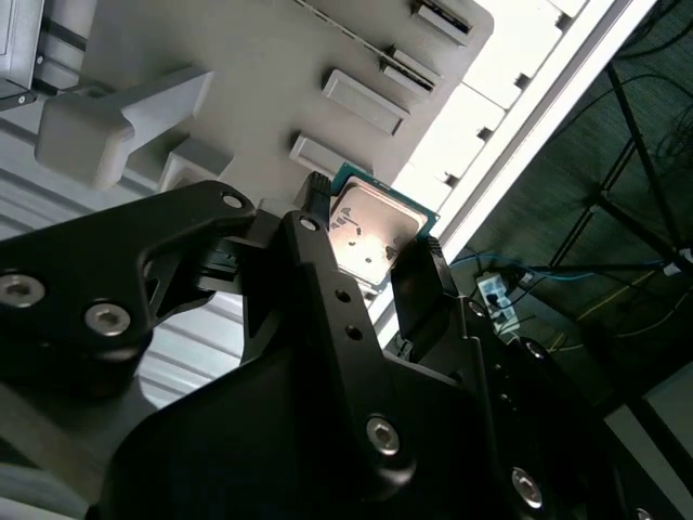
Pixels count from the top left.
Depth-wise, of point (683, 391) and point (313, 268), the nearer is point (313, 268).
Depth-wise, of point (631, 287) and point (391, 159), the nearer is point (391, 159).
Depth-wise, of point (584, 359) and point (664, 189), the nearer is point (664, 189).
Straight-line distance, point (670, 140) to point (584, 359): 0.766 meters.
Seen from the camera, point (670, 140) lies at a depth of 1.135 meters.
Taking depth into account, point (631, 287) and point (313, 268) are 1.557 meters apart.
